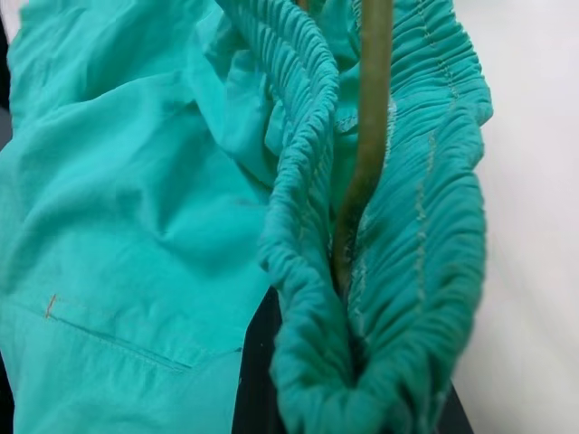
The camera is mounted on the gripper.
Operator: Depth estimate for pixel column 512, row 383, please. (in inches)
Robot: 5.6
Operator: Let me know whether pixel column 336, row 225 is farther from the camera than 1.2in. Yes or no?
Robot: Yes.
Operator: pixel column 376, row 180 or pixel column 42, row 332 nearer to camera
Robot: pixel column 376, row 180
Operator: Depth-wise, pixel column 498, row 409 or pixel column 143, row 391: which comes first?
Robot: pixel column 143, row 391
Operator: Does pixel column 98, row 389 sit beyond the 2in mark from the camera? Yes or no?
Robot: Yes.
